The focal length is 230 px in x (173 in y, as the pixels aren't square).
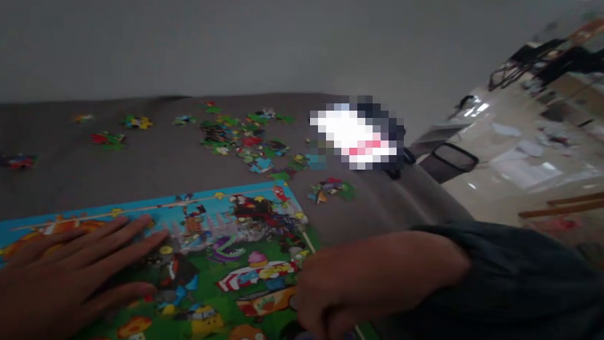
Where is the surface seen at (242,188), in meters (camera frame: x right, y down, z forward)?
(-0.076, 0.033, 0.289)

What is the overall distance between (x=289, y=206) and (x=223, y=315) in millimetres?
164

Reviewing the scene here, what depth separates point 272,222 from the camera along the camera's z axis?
261 mm

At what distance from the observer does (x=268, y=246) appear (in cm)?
23.4

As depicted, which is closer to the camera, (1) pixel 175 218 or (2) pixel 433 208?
(1) pixel 175 218

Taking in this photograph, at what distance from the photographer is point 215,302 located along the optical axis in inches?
7.10

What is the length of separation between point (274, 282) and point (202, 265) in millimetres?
74

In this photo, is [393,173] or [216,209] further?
[393,173]

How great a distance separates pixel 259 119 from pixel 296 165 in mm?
133

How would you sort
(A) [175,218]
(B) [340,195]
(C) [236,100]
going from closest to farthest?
1. (A) [175,218]
2. (B) [340,195]
3. (C) [236,100]

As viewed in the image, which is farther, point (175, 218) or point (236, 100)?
point (236, 100)

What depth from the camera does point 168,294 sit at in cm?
17.7

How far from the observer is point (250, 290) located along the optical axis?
19.5 centimetres

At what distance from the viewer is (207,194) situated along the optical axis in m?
0.270

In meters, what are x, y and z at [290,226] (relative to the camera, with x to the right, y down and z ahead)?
(-0.014, 0.088, 0.261)

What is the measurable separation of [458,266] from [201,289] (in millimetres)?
204

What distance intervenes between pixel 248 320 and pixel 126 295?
4.11 inches

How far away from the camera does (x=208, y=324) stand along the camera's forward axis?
0.165m

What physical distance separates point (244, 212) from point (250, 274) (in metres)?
0.091

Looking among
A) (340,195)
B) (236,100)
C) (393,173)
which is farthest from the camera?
(236,100)

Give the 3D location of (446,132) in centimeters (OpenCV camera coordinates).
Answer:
(75.9, -24.8, 137.5)

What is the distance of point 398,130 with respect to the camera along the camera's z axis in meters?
0.379

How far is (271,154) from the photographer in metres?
0.349
